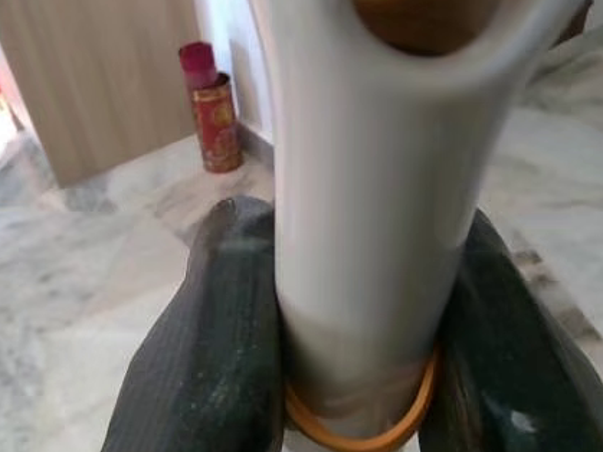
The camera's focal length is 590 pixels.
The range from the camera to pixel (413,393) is 71 millimeters.
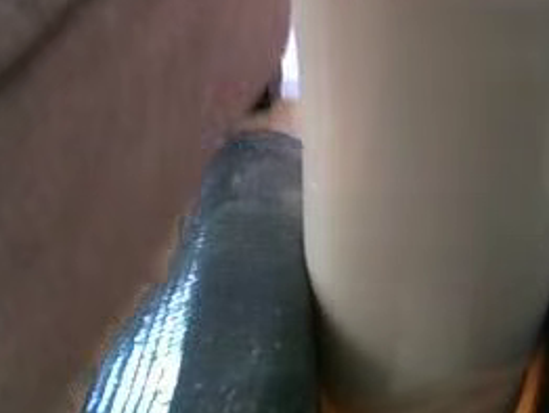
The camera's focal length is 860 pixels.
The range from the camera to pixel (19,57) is 792 millimeters.
